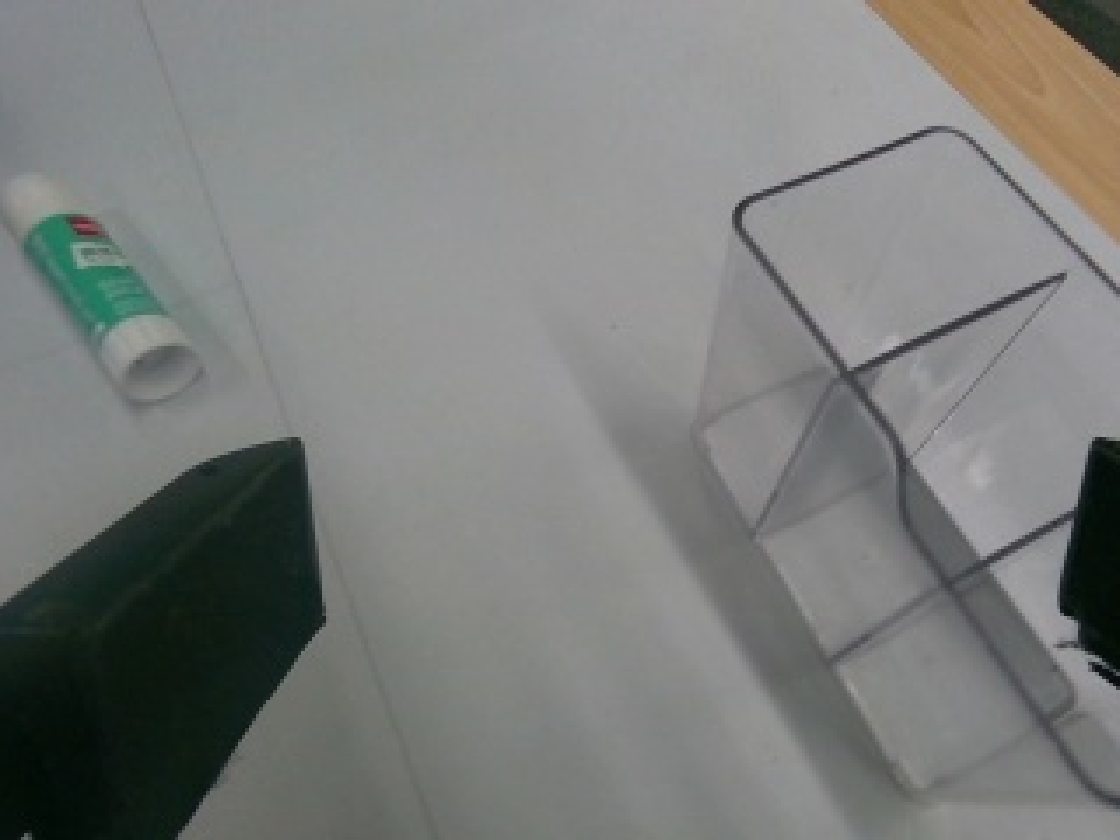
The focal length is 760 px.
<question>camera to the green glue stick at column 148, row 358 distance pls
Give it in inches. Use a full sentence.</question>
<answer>The depth of the green glue stick at column 148, row 358 is 9.7 inches.</answer>
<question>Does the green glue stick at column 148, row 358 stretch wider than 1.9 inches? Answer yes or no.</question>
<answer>no</answer>
